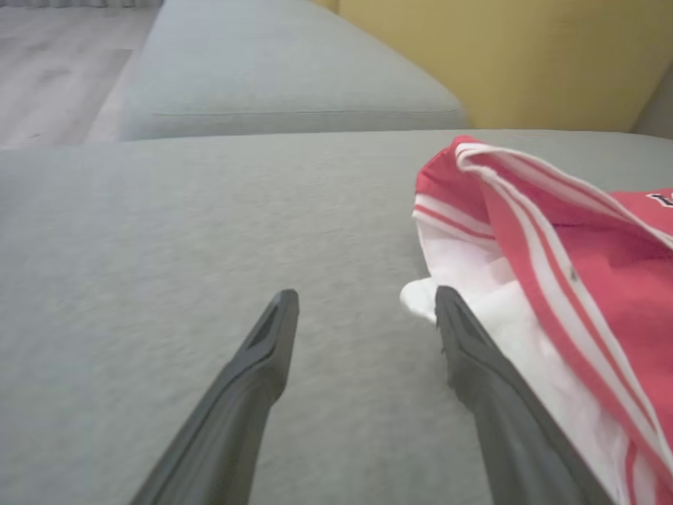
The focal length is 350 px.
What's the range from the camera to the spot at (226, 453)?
Maybe 6.2 cm.
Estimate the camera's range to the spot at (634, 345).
I'd estimate 12.1 cm.
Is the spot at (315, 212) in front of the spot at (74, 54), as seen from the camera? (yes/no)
yes
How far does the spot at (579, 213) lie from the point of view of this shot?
The depth is 14.9 cm.
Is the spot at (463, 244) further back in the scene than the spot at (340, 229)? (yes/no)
no
